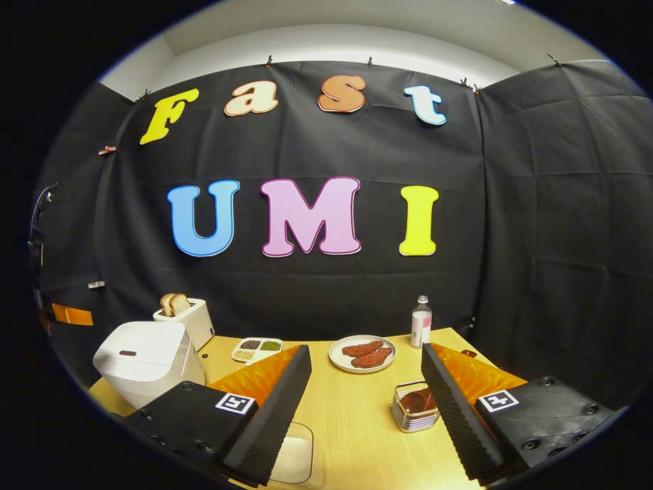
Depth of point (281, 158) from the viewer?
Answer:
Maybe 79.3 centimeters.
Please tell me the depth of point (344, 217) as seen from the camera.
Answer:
I'd say 83.4 centimeters.
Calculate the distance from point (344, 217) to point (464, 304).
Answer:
Estimated: 76.0 centimeters.
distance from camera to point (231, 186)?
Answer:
That's 78.7 centimeters.
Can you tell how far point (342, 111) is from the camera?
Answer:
The camera is 82.3 centimeters from point (342, 111).
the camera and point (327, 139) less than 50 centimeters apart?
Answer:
No
